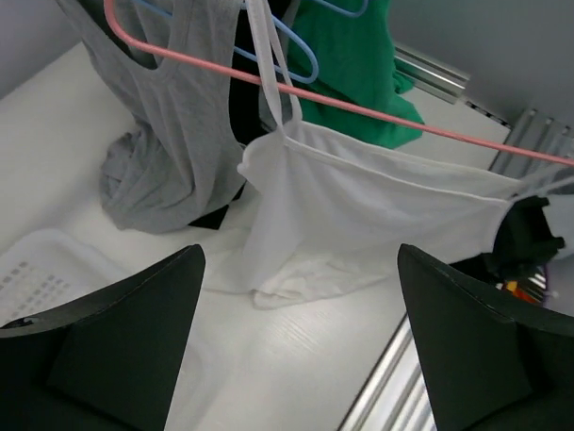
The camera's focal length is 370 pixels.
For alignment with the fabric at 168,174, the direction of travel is left.
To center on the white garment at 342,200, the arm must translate right.
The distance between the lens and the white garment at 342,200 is 12.8 inches.
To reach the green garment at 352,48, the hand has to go right.
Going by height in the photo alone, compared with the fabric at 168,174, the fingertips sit lower.
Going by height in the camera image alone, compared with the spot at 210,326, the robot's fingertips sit higher.
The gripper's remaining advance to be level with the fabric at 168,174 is 10.9 inches.
